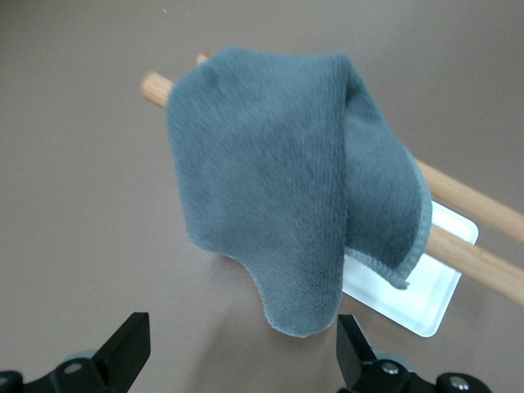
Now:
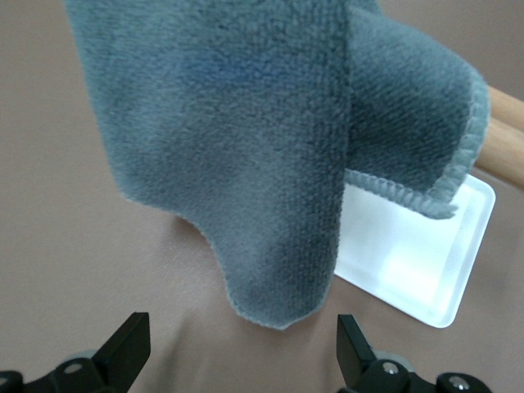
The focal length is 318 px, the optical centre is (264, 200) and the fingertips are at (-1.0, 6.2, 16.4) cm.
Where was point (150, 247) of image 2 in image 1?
[202, 268]
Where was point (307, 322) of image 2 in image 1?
[321, 334]
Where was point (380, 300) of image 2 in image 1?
[380, 313]
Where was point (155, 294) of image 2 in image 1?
[203, 304]
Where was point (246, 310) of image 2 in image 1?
[279, 326]
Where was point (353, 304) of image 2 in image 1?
[359, 315]
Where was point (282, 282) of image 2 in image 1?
[304, 312]
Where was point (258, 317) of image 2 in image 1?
[287, 330]
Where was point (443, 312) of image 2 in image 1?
[428, 325]
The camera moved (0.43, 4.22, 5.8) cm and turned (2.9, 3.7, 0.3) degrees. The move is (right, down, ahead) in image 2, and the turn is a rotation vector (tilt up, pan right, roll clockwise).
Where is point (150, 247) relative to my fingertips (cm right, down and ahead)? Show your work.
Match in image 1: (202, 268)
Lens distortion: small
Without the rotation = (202, 268) rotated by (-2.9, -3.7, -0.3) degrees = (180, 287)
Disparity in y = 287 - 247 = 40 px
Pixels from centre = 287 - 200 = 87 px
Depth = (focal length · move down - pixels from centre · move ahead) / disparity = (318 · 4.22 - 87 · 5.8) / 40 = (1341.96 - 504.6) / 40 = 837.36 / 40 = 20.9 cm
Right of the camera = (x - centre x) · depth / focal length = (150 - 264) · 20.9 / 318 = -7.5 cm
Down from the camera = (y - centre y) · depth / focal length = (247 - 200) · 20.9 / 318 = 3.1 cm
From the fingertips = (right, down, depth) - fingertips = (-7.5, 3.1, 20.9) - (-1.0, 6.2, 16.4) = (-6.5, -3.1, 4.5) cm
Between the fingers? no
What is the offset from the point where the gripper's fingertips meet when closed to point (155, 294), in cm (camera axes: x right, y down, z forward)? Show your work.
Match in image 1: (203, 304)
Lens distortion: small
Without the rotation = (203, 304) rotated by (-2.9, -3.7, -0.3) degrees = (181, 324)
Disparity in y = 324 - 294 = 30 px
Pixels from centre = 324 - 200 = 124 px
Depth = (focal length · move down - pixels from centre · move ahead) / disparity = (318 · 4.22 - 124 · 5.8) / 30 = (1341.96 - 719.2) / 30 = 622.76 / 30 = 20.8 cm
Right of the camera = (x - centre x) · depth / focal length = (155 - 264) · 20.8 / 318 = -7.1 cm
Down from the camera = (y - centre y) · depth / focal length = (294 - 200) · 20.8 / 318 = 6.1 cm
From the fingertips = (right, down, depth) - fingertips = (-7.1, 6.1, 20.8) - (-1.0, 6.2, 16.4) = (-6.1, -0.1, 4.4) cm
Between the fingers? no
